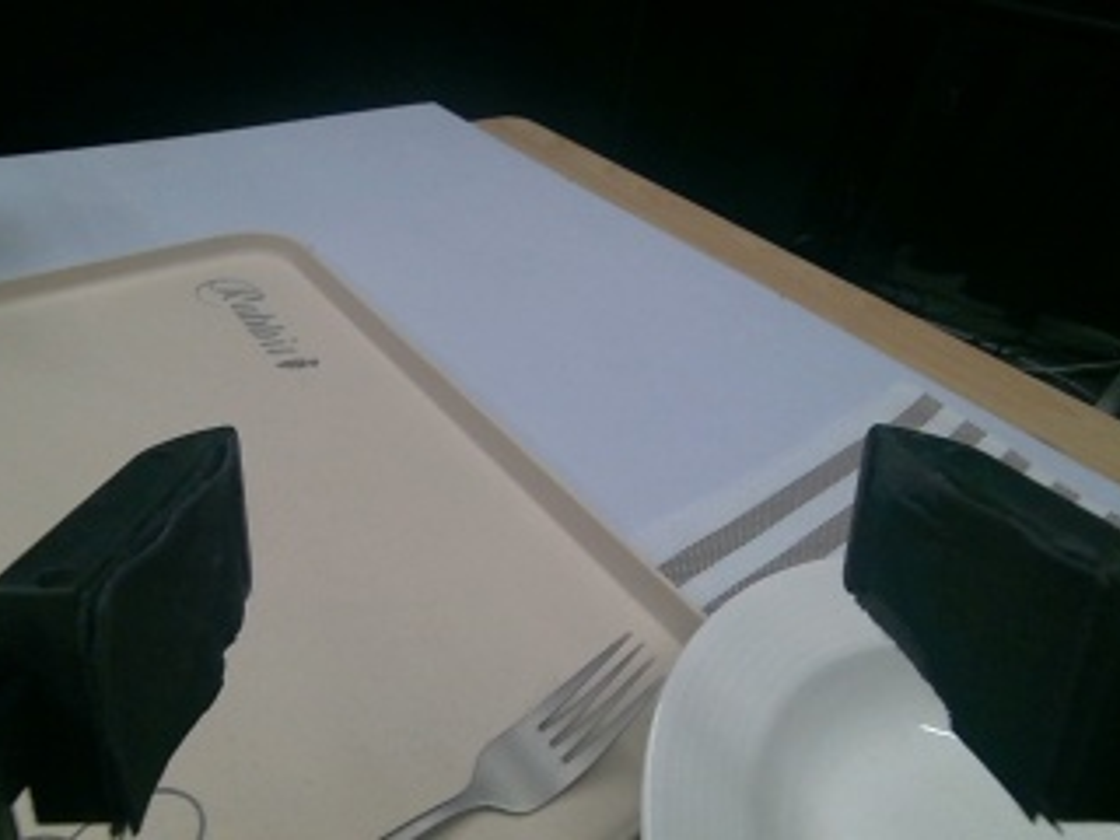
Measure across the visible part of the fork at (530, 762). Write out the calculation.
Actual span ≈ 2.2 cm
Edge pixels: (506, 732), (555, 792)
Span in the image = √((555 - 506)² + (792 - 732)²) = 77 px
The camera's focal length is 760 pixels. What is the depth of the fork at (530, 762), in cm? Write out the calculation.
Depth = focal length × actual span / span in the image = 760 × 2.2 / 77 = 21.7 cm
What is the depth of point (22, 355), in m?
0.361
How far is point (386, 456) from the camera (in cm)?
32.3
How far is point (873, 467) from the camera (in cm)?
9.0
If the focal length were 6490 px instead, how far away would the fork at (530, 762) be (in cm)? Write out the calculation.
Depth = focal length × actual span / span in the image = 6490 × 2.2 / 77 = 185.4 cm
